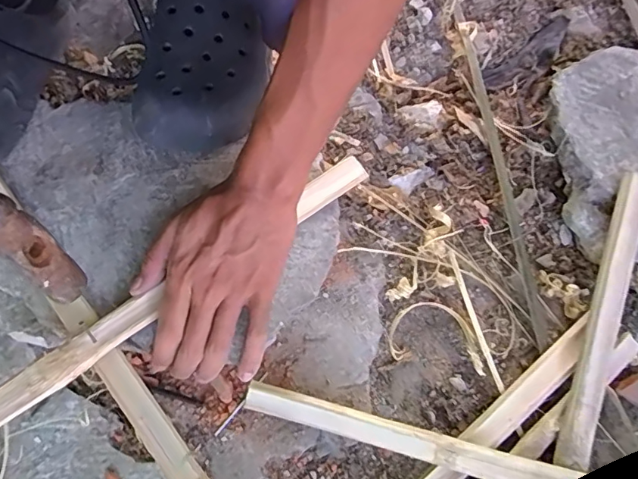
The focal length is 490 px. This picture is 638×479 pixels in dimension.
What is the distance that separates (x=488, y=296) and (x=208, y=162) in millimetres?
291

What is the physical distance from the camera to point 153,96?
402 mm

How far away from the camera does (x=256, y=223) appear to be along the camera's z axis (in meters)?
0.376

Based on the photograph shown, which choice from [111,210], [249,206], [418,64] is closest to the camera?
[249,206]

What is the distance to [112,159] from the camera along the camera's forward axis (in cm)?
44.2

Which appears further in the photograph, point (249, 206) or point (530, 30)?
point (530, 30)

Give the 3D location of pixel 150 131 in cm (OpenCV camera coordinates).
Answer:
(-14.2, -9.1, 40.8)

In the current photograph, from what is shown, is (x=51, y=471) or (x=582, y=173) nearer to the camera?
(x=51, y=471)

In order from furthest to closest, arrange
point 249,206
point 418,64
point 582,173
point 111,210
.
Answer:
1. point 418,64
2. point 582,173
3. point 111,210
4. point 249,206

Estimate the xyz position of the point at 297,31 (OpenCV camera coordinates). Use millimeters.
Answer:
(-14, -129, 304)

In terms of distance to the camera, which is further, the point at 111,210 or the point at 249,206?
the point at 111,210

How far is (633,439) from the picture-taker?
17.50 inches

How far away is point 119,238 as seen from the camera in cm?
41.3

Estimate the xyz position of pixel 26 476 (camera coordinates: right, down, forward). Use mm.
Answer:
(-247, 199, 401)

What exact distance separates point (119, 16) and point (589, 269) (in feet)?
1.835

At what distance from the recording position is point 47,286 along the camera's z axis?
0.262 m

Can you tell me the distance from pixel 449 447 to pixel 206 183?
30.6 centimetres

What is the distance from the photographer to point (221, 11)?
17.46 inches

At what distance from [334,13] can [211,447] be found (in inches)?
13.98

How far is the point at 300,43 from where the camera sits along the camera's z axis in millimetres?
306

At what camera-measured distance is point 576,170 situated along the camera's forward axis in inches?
18.83

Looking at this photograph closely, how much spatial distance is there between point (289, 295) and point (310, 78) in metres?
0.174

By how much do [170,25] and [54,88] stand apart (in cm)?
17.7
